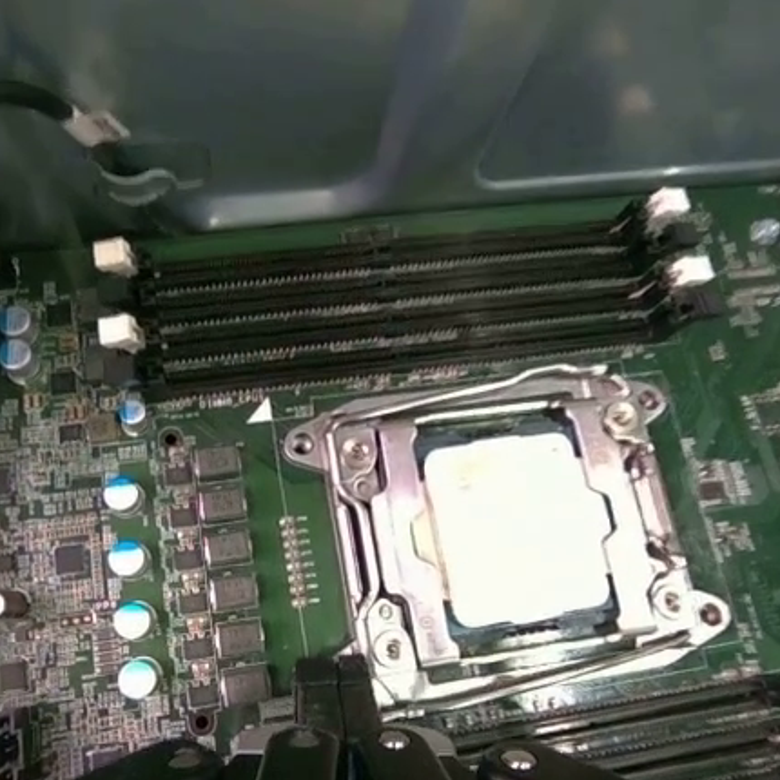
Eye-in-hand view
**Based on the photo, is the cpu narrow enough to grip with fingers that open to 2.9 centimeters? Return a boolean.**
false

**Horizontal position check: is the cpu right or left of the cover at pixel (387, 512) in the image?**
right

